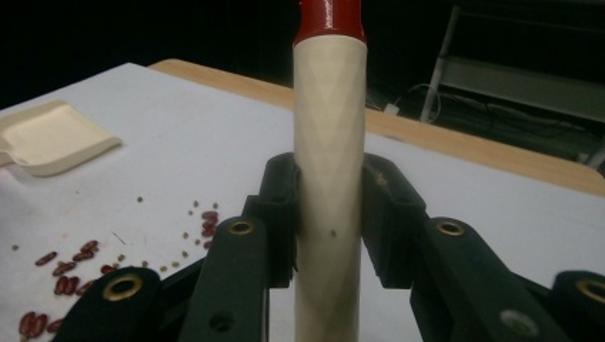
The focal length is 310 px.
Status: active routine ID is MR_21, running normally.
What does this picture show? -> It shows my gripper holding a cream and red handle above a white table with scattered beans and a dustpan.
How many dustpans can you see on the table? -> Just one.
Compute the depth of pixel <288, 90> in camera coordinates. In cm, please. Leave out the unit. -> 56.6
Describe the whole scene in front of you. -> My dark gripper is holding an upright cream-coloured handle with a red section at the top, over a white tabletop with a wooden edge. On the left are a cream dustpan and a scattering of dark red beans and small greenish ones. The background is dark, with a pale metal frame and some cables on the right.
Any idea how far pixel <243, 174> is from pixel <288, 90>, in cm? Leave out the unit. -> 25.9
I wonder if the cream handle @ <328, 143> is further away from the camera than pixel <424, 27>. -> nope
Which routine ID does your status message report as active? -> The active routine ID is MR_21.
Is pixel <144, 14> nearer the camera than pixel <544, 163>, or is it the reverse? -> pixel <544, 163>
